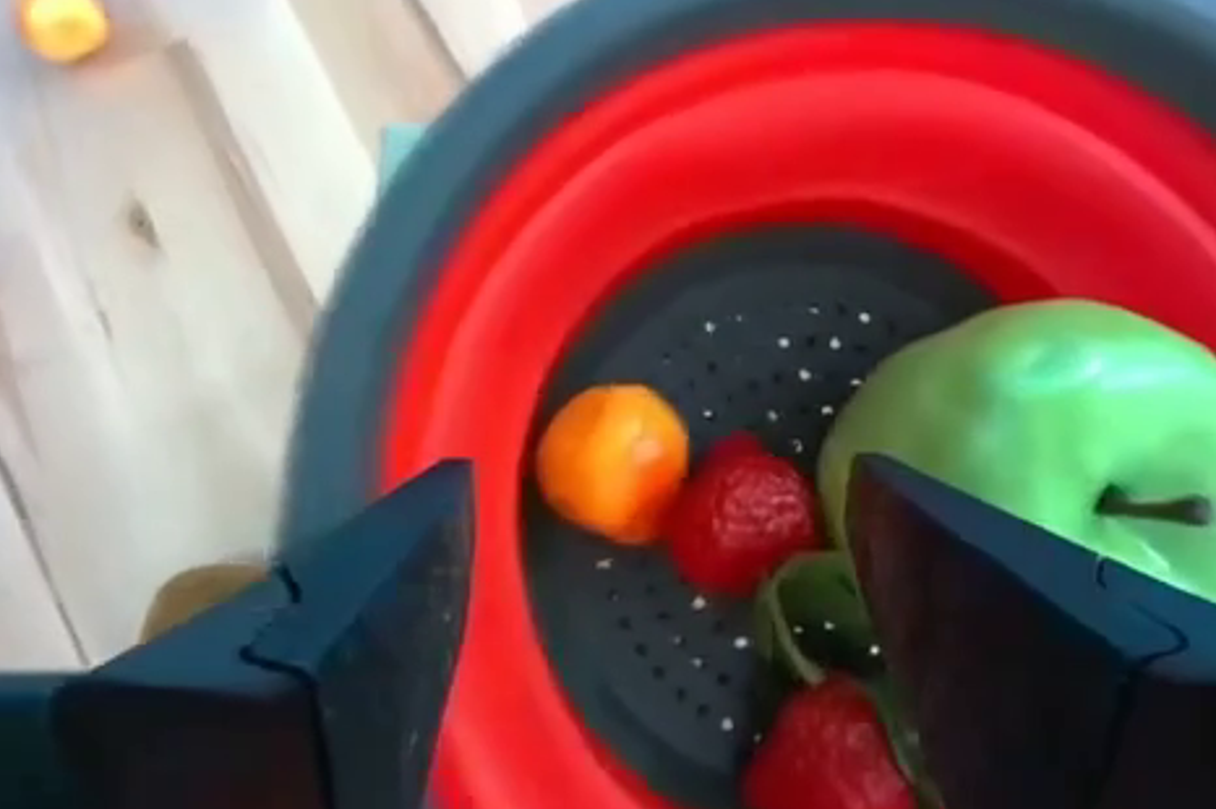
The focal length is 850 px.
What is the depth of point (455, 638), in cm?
9.5
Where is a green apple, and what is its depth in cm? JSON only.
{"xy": [1063, 452], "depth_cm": 13.3}
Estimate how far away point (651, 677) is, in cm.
17.8
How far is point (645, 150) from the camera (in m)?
0.154
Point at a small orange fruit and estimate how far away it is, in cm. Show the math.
Pixel: (611, 460)
Opposite edges: (581, 525), (647, 386)
Size in the image = √((647 - 581)² + (525 - 386)²) = 154 px
Real size ≈ 3.1 cm
Distance from the camera = focal length × real size / size in the image = 850 × 3.1 / 154 = 17.1 cm
